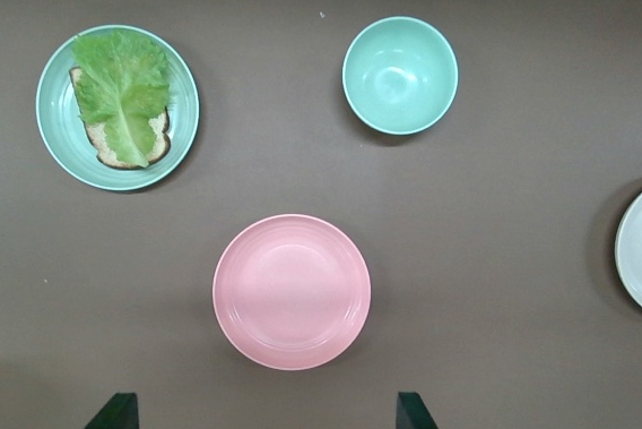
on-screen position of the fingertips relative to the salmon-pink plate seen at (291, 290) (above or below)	below
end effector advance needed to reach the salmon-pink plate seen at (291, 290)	39.9 cm
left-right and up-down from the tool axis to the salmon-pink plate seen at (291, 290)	right by 0.3 cm, down by 4.2 cm
